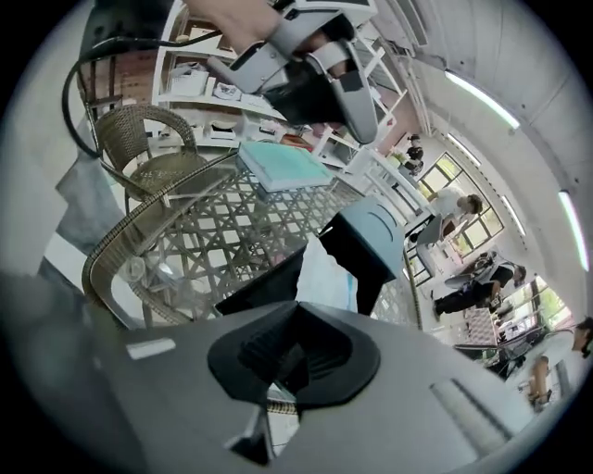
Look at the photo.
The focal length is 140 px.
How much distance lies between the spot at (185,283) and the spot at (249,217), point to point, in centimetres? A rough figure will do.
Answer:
about 15 centimeters
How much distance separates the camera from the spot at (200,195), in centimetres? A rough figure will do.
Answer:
about 22 centimeters
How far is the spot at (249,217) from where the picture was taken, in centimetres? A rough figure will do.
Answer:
about 25 centimeters
